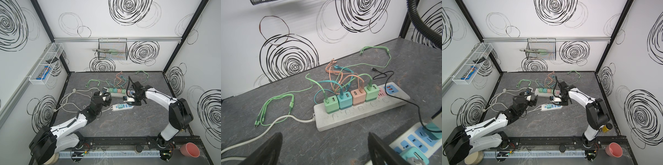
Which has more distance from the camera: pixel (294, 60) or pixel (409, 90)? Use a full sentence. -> Of the two, pixel (409, 90) and pixel (294, 60), the farther is pixel (294, 60).
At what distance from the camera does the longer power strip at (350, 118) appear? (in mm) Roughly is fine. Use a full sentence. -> Relative to the camera, the longer power strip at (350, 118) sits at a depth of 280 millimetres.
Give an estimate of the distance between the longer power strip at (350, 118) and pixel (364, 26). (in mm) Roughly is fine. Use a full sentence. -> The estimated distance from pixel (364, 26) to the longer power strip at (350, 118) is 523 millimetres.
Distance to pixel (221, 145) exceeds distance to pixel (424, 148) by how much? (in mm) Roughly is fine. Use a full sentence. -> The camera's distance to pixel (221, 145) is greater than its distance to pixel (424, 148) by 64 millimetres.
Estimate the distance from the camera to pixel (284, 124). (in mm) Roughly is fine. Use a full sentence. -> Pixel (284, 124) has a depth from the camera of 309 millimetres.
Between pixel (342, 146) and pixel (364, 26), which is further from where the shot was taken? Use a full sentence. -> Checking pixel (364, 26) against pixel (342, 146), the farther from the camera turns out to be pixel (364, 26).
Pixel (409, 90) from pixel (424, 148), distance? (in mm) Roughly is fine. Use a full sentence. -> The real-world distance between pixel (409, 90) and pixel (424, 148) is approximately 199 millimetres.
